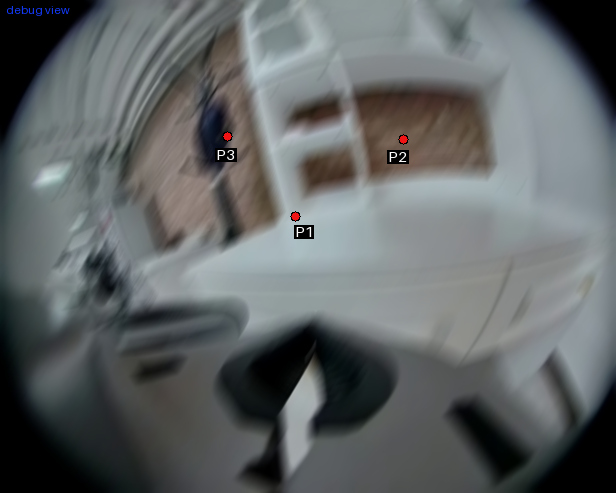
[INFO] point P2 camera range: 53.0 cm
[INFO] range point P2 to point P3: 80.4 cm
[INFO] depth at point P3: 47.9 cm
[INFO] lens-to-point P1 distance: 50.4 cm
